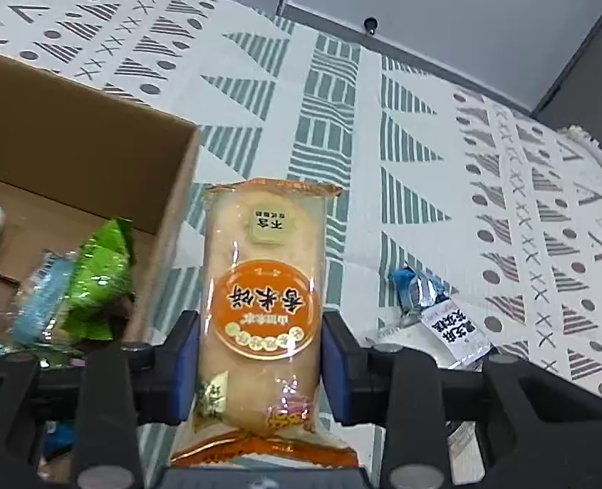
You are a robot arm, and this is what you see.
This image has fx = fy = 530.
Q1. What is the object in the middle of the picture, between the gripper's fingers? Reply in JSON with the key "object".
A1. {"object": "packet of rice crackers"}

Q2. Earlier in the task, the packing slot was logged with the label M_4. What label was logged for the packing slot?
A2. M_4

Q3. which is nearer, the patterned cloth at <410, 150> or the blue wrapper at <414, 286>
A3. blue wrapper

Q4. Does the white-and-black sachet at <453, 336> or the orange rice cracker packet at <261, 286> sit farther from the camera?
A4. white-and-black sachet

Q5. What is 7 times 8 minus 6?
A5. 50

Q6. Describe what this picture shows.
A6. A black gripper is around a clear and orange packet of rice crackers above a patterned cloth, with a cardboard box of wrapped items on the left and small packets on the right.

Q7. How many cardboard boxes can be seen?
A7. There is one cardboard box.

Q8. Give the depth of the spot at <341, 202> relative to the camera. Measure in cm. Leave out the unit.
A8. 41.1

